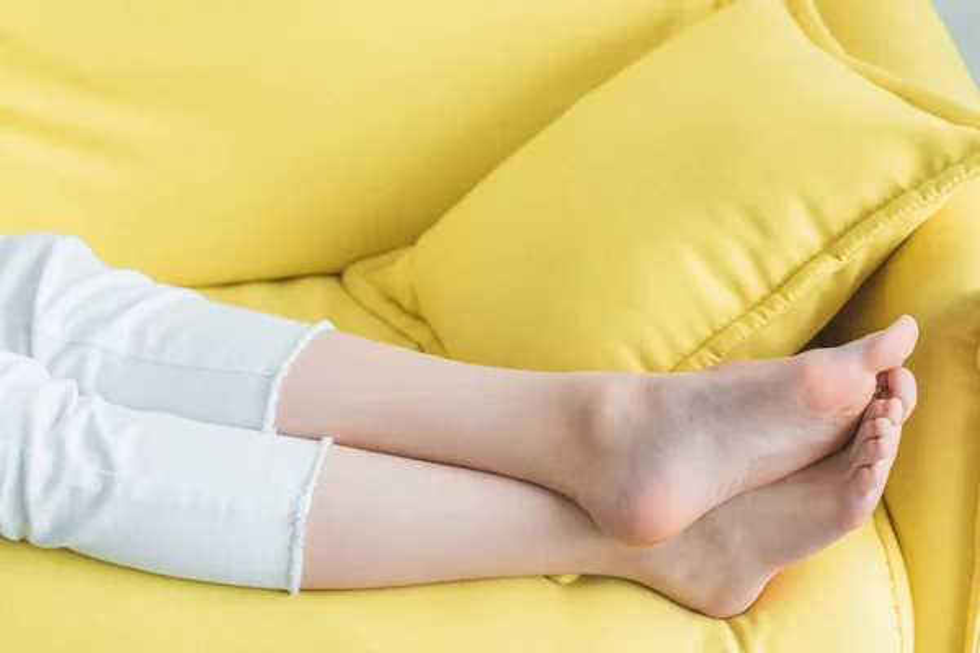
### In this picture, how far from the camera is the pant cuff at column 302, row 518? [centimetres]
109.9 centimetres

